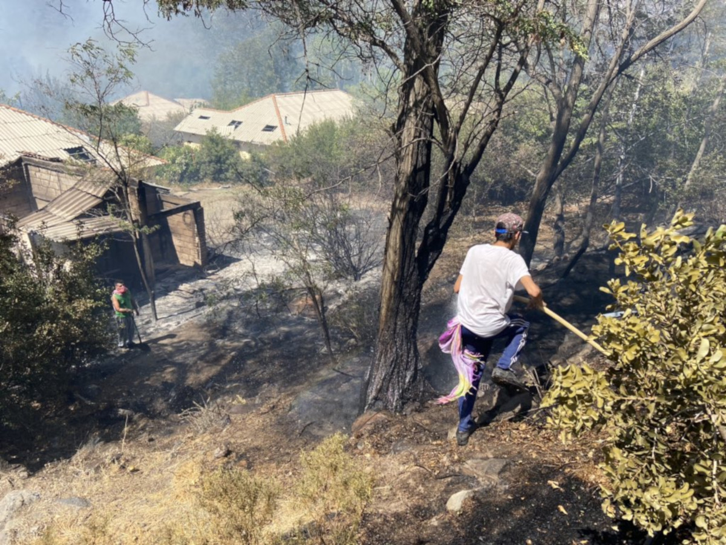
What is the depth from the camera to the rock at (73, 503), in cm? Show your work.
Opposite edges: (58, 500), (90, 505)
Actual size parallel to the image plane ≈ 35.9 cm
Apparent size = √((90 − 58)² + (505 − 500)²) = 32 px
Focal length ≈ 520 px
Distance from the camera = focal length × actual size ÷ apparent size = 520 × 35.9 ÷ 32 = 583.4 cm
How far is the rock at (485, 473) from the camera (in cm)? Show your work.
Opposite edges: (461, 469), (507, 467)
Actual size parallel to the image plane ≈ 35.6 cm
Apparent size = √((507 − 461)² + (469 − 467)²) = 46 px
Distance from the camera = focal length × actual size ÷ apparent size = 520 × 35.6 ÷ 46 = 402.4 cm
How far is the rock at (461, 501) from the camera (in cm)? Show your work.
Opposite edges: (468, 489), (449, 512)
Actual size parallel to the image plane ≈ 21.2 cm
Apparent size = √((468 − 449)² + (512 − 489)²) = 30 px
Distance from the camera = focal length × actual size ÷ apparent size = 520 × 21.2 ÷ 30 = 367.5 cm
